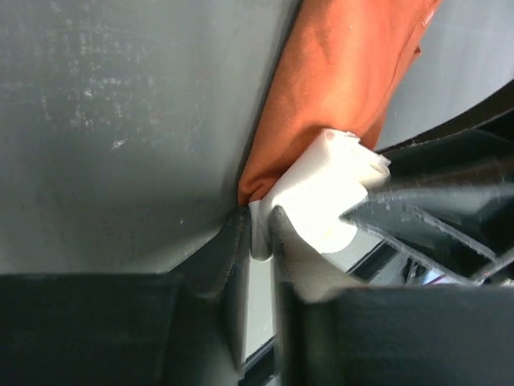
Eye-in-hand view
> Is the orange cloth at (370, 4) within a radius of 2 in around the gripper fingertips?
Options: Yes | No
No
